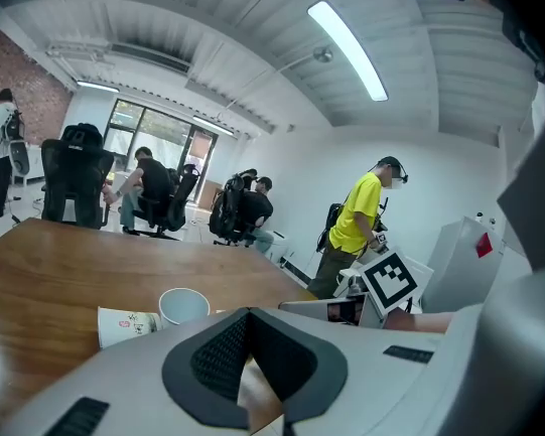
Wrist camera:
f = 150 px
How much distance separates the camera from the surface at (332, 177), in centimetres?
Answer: Approximately 259.3 centimetres.
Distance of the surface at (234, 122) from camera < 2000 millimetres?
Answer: No
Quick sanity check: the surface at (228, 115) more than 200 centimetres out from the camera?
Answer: Yes
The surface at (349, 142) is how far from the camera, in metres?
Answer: The surface at (349, 142) sits about 2.467 metres away.
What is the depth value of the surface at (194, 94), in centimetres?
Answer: 258.5 centimetres or so.
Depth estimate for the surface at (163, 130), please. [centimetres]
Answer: Its depth is about 370.7 centimetres.
